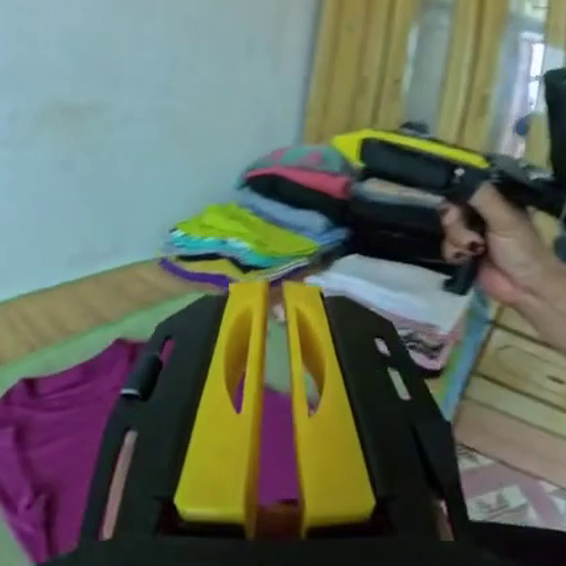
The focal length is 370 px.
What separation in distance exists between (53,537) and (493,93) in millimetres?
1693

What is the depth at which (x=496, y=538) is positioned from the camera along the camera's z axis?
34.9 centimetres

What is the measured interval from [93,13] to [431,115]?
1202 mm

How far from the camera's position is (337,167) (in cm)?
123.9

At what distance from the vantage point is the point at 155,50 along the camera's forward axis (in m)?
0.906

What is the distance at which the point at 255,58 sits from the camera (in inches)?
49.19

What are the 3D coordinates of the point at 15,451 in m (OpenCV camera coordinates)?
(-0.392, 0.243, 0.426)

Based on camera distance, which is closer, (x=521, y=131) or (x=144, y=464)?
(x=144, y=464)

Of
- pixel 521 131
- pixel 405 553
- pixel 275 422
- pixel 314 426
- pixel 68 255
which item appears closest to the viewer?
pixel 405 553

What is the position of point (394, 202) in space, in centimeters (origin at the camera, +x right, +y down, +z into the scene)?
(33.6, -24.2, 108.5)

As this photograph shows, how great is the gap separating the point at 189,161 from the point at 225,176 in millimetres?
187

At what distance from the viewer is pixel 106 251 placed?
40.19 inches

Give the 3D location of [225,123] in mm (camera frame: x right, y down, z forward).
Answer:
(-202, -566, 1252)

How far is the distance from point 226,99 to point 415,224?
764 mm

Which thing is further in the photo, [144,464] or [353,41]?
[353,41]

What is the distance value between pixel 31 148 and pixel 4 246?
0.809 feet

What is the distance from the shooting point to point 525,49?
1.057 metres

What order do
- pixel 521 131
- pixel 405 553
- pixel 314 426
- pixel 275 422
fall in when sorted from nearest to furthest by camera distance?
pixel 405 553 < pixel 314 426 < pixel 275 422 < pixel 521 131

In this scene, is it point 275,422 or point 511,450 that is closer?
point 275,422

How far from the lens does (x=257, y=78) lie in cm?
129.6

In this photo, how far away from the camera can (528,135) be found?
114.2 cm

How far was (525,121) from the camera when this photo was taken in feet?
3.721

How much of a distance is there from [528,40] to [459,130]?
464mm
